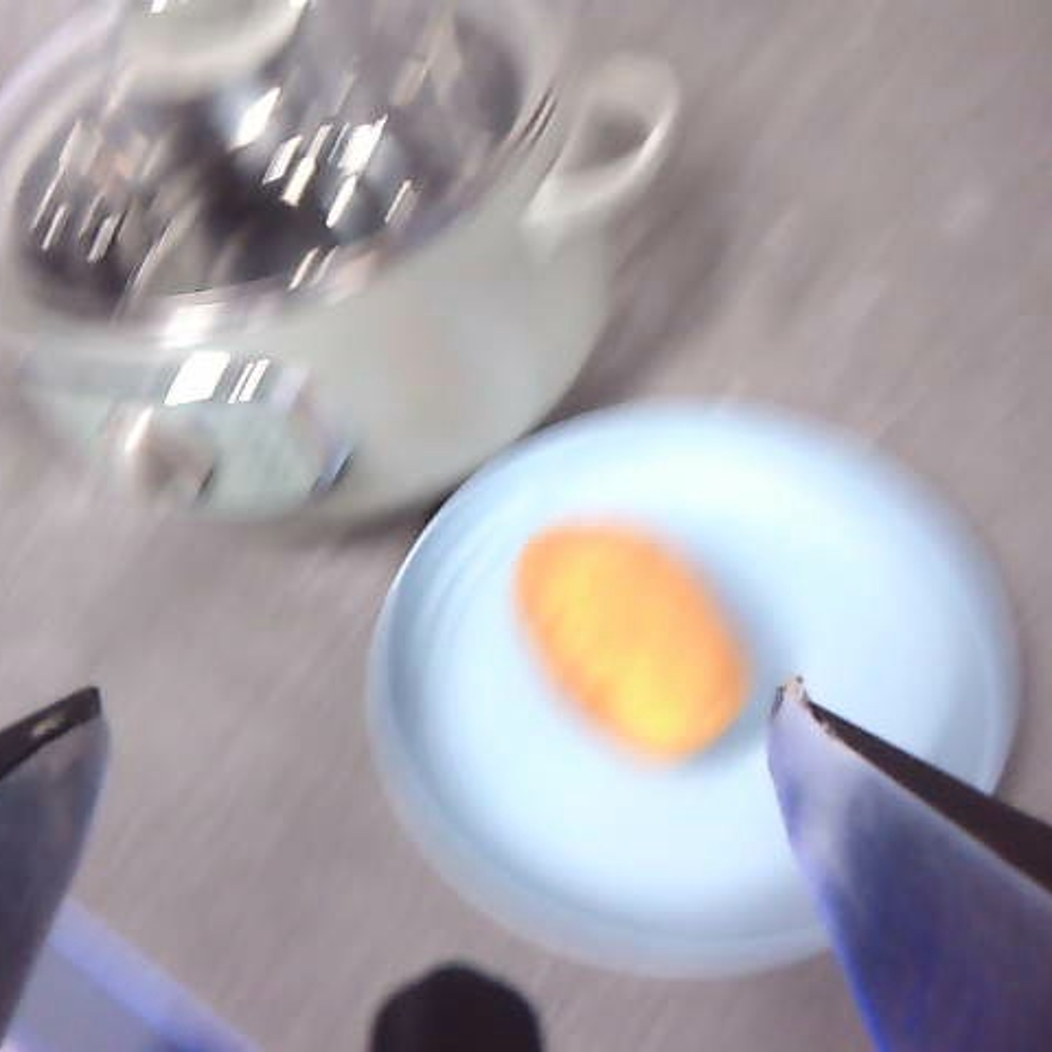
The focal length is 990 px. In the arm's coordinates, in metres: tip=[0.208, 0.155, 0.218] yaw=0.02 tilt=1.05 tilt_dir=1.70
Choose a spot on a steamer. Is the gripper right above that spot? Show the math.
Steamer: at (424, 373)
Going straight down, the gripper lands at: (566, 1035)
Offset right in the image ≈ -0.027 m
Offset up in the image ≈ 0.187 m
Image right, in the arm's axes = (cos(yaw), sin(yaw)) = (cos(0.02), sin(0.02)) = (1.000, 0.020)
Image up, in the arm's axes = (-sin(yaw), cos(yaw)) = (-0.020, 1.000)
Move = offset right × image right + offset up × image up = -0.027 × (1.000, 0.020) + 0.187 × (-0.020, 1.000) = (-0.031, 0.186) m
Target = tip + move = (0.208, 0.155) + (-0.031, 0.186) = (0.177, 0.341) m
Distance to move = √((-0.031)² + 0.186²) = 0.189 m
Lined up (within 0.02 m)? 0.189 ≥ 0.02, so no
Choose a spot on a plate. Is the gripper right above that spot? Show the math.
Plate: at (862, 549)
Going straight down, the gripper lands at: (566, 1035)
Offset right in the image ≈ 0.117 m
Offset up in the image ≈ 0.148 m
Image right, in the arm's axes = (cos(yaw), sin(yaw)) = (cos(0.02), sin(0.02)) = (1.000, 0.020)
Image up, in the arm's axes = (-sin(yaw), cos(yaw)) = (-0.020, 1.000)
Move = offset right × image right + offset up × image up = 0.117 × (1.000, 0.020) + 0.148 × (-0.020, 1.000) = (0.114, 0.150) m
Target = tip + move = (0.208, 0.155) + (0.114, 0.150) = (0.322, 0.305) m
Distance to move = √(0.114² + 0.150²) = 0.188 m
Lined up (within 0.02 m)? 0.188 ≥ 0.02, so no
